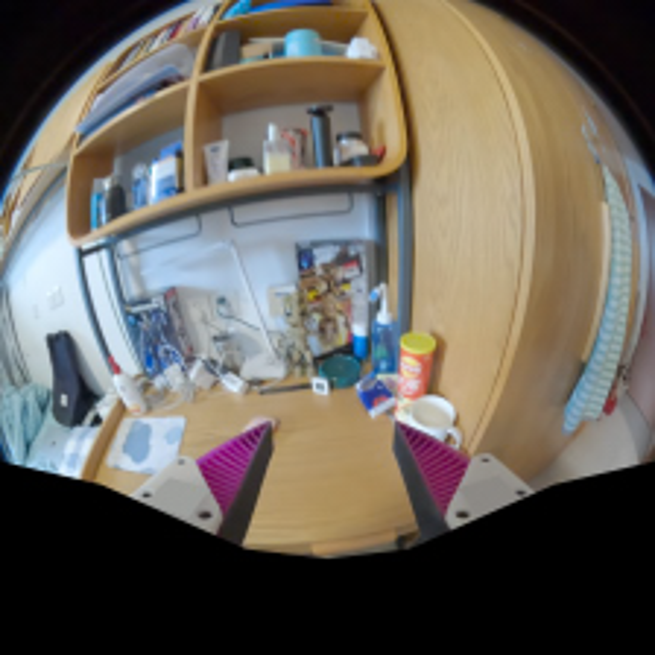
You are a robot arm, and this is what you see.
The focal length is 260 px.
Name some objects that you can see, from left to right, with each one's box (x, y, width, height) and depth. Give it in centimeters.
- blue patterned cloth: [105, 418, 82, 56]; 49.9 cm
- clear glass bottle: [263, 123, 29, 52]; 39.4 cm
- green bowl: [319, 354, 41, 35]; 76.7 cm
- blue and white box: [357, 374, 41, 44]; 63.3 cm
- blue pump bottle: [371, 284, 27, 90]; 68.6 cm
- white mug: [398, 395, 64, 55]; 49.5 cm

